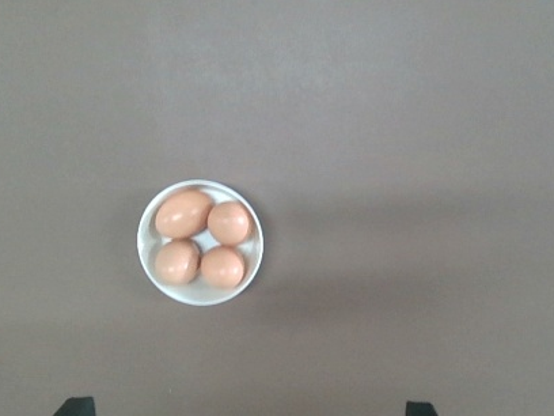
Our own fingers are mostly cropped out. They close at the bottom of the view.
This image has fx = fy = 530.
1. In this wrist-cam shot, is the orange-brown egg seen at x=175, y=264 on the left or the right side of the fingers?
left
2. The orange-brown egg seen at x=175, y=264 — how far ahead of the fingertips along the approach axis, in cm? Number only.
33.1
